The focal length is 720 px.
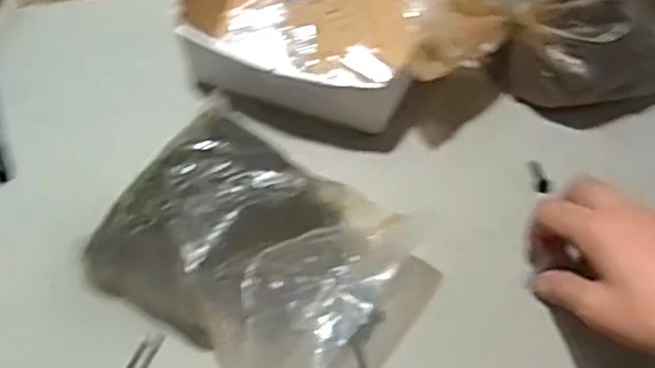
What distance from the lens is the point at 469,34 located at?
0.49m

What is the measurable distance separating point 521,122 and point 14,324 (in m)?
0.38

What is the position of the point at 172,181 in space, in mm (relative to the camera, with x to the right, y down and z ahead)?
(-97, -2, 451)

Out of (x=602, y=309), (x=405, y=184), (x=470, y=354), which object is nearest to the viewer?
(x=602, y=309)

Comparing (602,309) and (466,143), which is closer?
(602,309)

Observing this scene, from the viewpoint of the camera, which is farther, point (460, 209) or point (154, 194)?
point (460, 209)

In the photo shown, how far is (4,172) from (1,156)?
1.3cm

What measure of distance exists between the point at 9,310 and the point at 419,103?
32.0 centimetres

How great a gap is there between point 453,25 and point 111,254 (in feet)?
0.88

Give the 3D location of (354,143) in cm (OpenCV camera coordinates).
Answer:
(2.0, -3.1, 53.6)

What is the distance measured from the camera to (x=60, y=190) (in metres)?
0.53

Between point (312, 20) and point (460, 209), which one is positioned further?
point (312, 20)

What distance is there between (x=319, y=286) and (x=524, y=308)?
0.479ft

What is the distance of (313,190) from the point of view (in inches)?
18.40

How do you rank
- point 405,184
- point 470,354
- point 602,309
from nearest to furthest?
point 602,309 → point 470,354 → point 405,184

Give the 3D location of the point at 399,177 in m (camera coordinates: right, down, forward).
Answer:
(0.052, -0.005, 0.522)

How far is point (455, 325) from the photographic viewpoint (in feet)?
1.57

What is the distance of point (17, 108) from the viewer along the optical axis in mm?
538

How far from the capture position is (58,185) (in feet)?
1.73

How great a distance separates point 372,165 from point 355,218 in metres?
0.07

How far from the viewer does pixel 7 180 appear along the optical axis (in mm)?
517

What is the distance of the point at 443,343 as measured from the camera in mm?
476

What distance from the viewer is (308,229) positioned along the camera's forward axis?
46.5 centimetres
